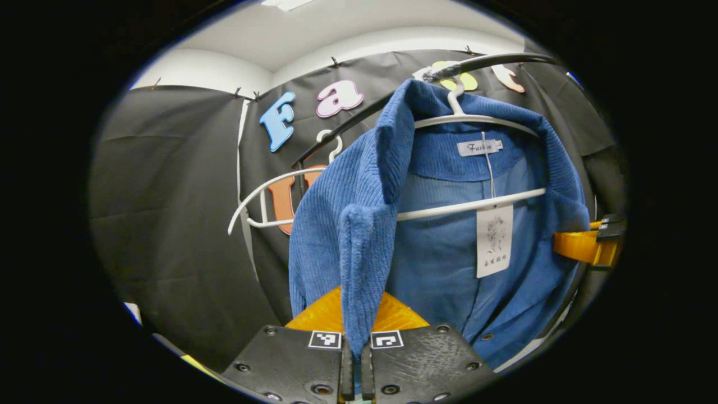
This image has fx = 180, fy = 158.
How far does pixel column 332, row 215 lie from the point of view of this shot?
roughly 0.144 m
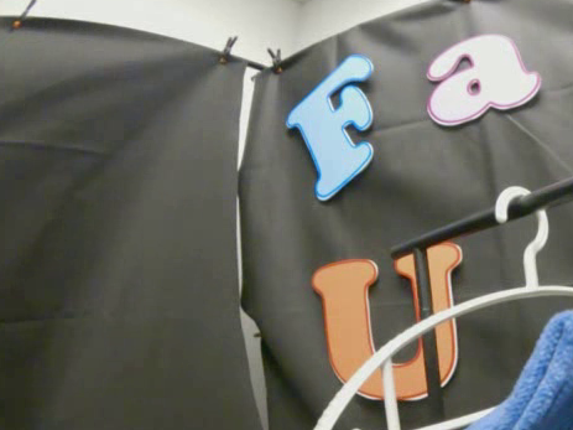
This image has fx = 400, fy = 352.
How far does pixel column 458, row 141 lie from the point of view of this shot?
roughly 0.642 m
